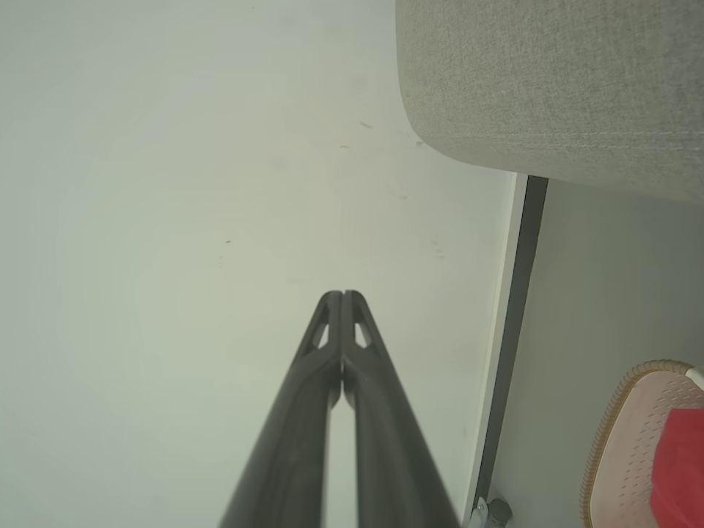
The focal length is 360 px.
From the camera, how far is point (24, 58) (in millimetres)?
510

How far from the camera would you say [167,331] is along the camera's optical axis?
68.8cm

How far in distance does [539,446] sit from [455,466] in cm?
26.1

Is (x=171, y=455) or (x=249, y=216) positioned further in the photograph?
(x=171, y=455)

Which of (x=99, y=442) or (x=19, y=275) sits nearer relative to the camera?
(x=19, y=275)

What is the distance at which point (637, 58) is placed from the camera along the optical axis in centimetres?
14.4

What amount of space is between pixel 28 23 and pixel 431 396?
3.154 ft

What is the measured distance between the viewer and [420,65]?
37.8 cm

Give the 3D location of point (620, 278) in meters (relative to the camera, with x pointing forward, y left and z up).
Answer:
(0.537, -0.417, -0.021)

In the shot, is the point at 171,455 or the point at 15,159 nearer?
the point at 15,159

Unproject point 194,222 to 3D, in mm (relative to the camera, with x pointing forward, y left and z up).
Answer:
(623, 270, 71)

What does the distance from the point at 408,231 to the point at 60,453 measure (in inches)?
36.09

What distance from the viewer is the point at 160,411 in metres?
0.75

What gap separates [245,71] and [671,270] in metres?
0.66

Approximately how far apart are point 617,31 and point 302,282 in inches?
23.18

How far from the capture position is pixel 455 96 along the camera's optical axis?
317 millimetres

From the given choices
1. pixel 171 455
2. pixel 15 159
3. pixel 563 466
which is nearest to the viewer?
pixel 15 159

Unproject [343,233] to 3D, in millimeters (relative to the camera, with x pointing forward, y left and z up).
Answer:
(657, 14, 56)

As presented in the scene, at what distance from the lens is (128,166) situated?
22.82 inches

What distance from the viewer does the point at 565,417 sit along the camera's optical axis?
655 millimetres

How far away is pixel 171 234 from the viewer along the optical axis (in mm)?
626

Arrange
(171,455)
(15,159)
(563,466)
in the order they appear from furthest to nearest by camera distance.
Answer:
(171,455) > (563,466) > (15,159)

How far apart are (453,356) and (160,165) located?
2.216 feet
